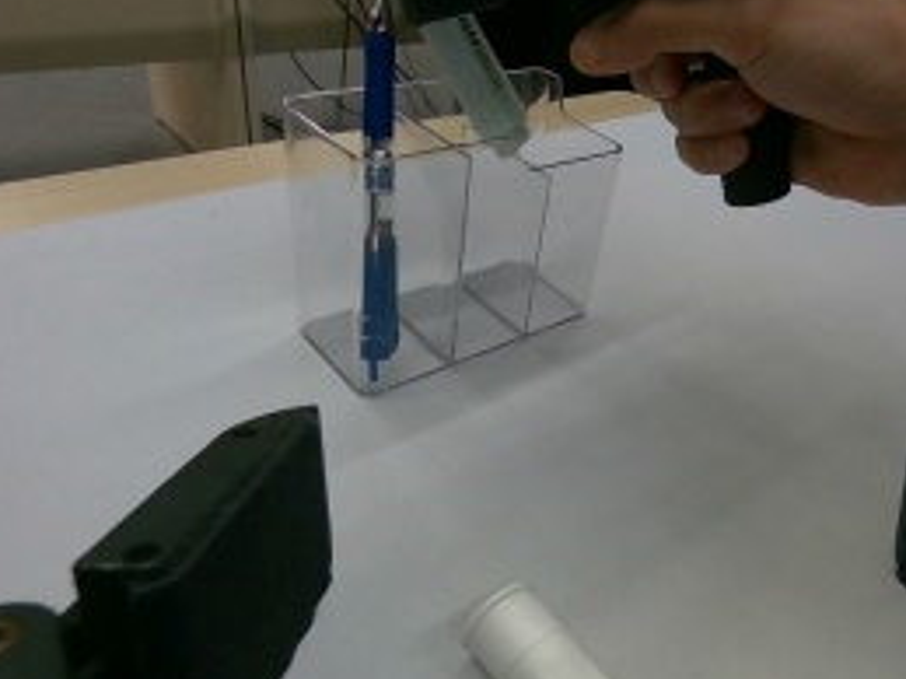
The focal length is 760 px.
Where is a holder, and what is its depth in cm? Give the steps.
Pixel: (501, 218)
Endpoints: (296, 248), (606, 215)
Size in pixels = sqrt((606 - 296)**2 + (248 - 215)**2) = 312 px
True size ~ 13.1 cm
Depth = focal length * true size / size in pixels = 760 * 13.1 / 312 = 31.9 cm
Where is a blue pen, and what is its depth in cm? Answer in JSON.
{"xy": [379, 278], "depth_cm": 27.4}
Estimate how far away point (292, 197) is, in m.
0.290
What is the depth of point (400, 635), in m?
0.226
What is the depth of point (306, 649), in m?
0.218
